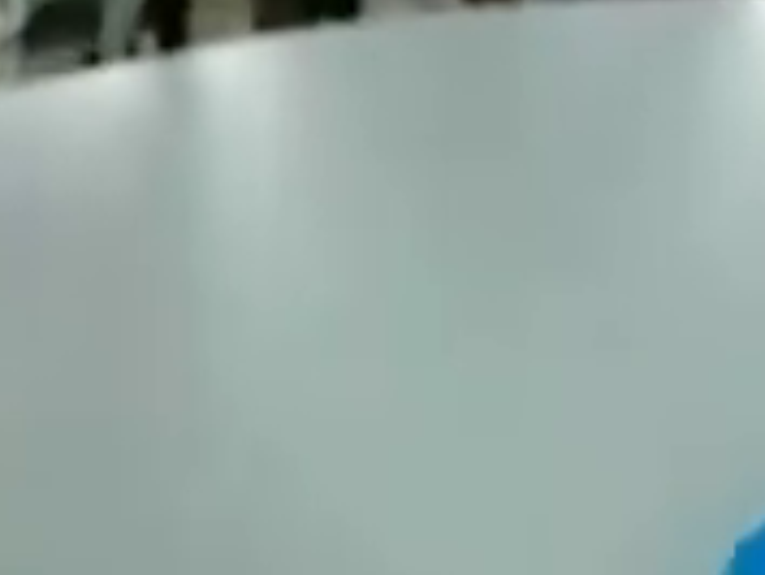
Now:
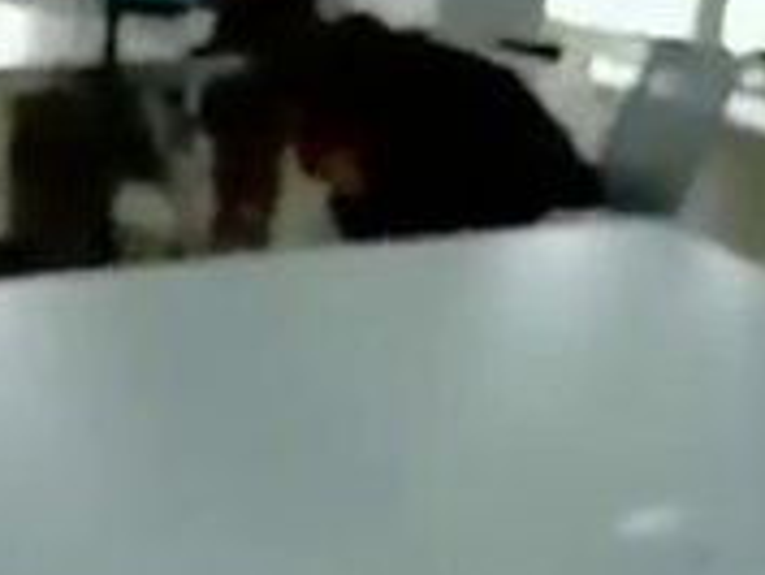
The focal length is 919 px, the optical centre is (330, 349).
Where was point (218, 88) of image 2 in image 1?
out of view
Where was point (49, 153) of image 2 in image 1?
out of view
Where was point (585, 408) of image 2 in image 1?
out of view
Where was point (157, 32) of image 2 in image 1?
out of view
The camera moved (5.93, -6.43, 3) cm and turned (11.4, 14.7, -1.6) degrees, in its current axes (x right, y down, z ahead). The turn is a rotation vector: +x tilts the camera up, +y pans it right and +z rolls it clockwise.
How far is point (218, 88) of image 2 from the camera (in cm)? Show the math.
Same point in image 1: out of view, so can't triangulate
Estimated depth ≈ 240.8 cm
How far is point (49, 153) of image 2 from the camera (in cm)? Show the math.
Same point in image 1: out of view, so can't triangulate
Estimated depth ≈ 241.0 cm
